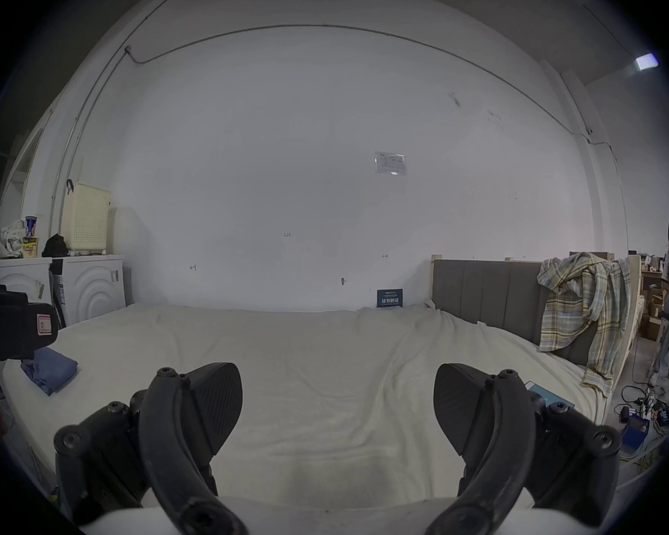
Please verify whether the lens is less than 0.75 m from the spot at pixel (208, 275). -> No.
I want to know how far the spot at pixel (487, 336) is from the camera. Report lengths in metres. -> 0.644
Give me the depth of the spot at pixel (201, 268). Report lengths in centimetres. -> 121.5
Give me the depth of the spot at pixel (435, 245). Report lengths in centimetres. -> 136.5
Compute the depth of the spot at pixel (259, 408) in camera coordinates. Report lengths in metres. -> 0.377
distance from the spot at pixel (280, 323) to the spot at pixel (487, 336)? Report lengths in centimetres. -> 89.4
